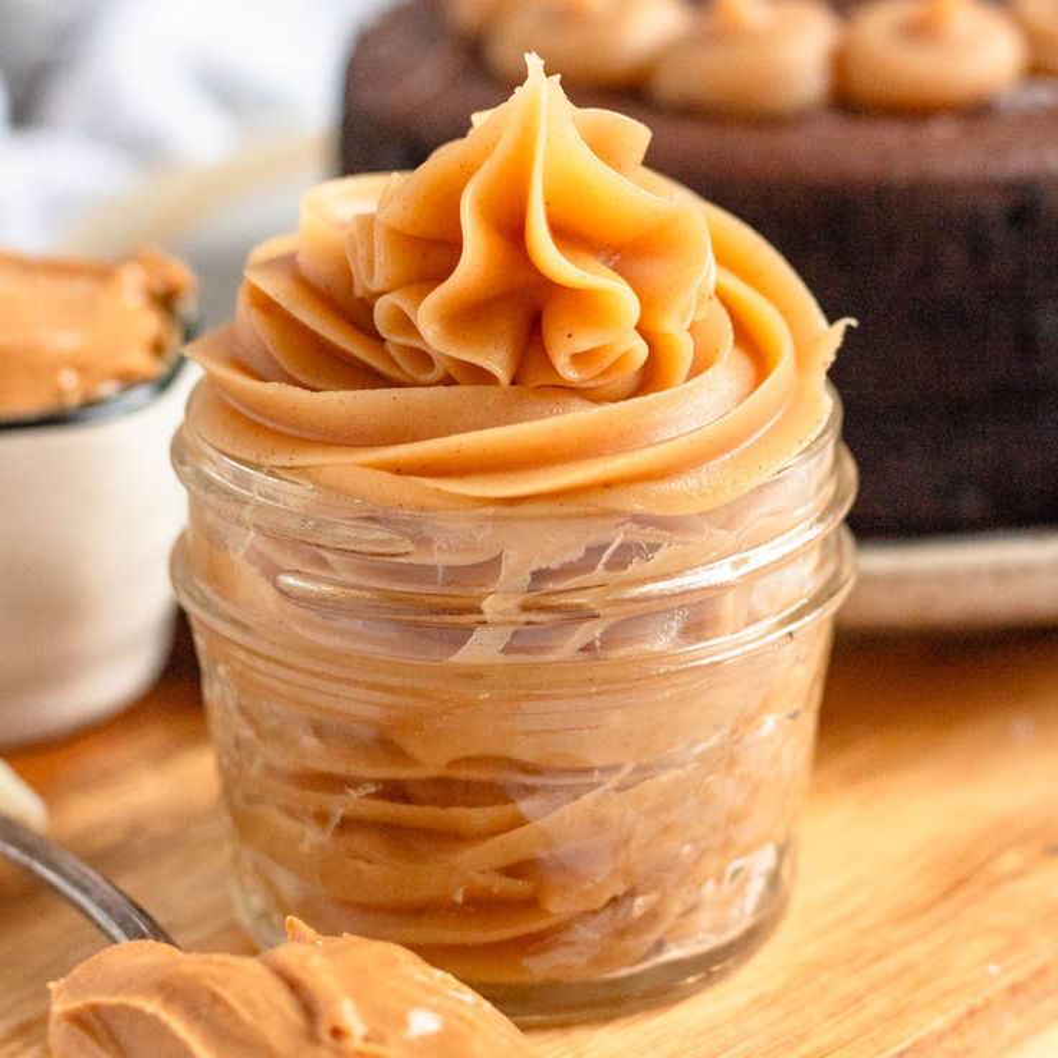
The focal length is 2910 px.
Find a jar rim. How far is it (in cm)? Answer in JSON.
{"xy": [357, 508], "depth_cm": 29.2}
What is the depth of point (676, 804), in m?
0.306
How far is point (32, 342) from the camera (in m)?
0.361
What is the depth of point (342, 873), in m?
0.309
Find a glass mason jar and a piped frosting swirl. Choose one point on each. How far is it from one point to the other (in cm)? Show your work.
Glass mason jar: at (518, 718), depth ≈ 29.7 cm
Piped frosting swirl: at (522, 331), depth ≈ 29.8 cm
Gap in the image plane ≈ 4.0 cm
Depth gap = 29.8 - 29.7 = 0.1 cm
Straight-line distance = √(gap in the image plane² + depth gap²) = √(4.0² + 0.1²) = 4.0 cm
